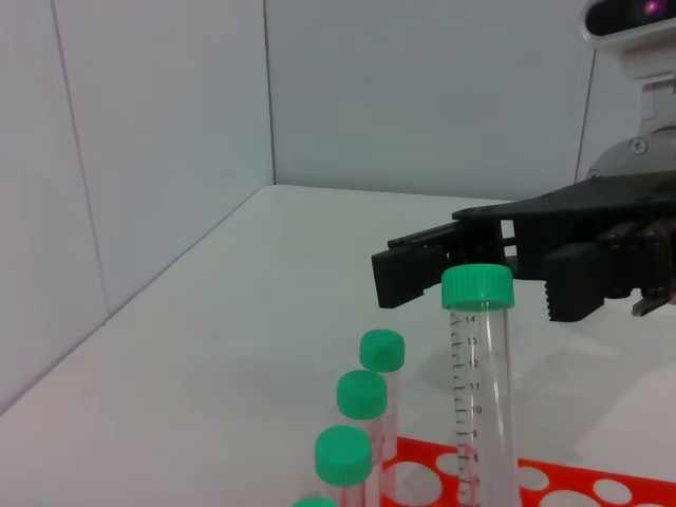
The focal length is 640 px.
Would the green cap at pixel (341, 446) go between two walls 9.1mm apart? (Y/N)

N

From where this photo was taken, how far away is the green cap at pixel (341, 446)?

Maybe 23.0cm.

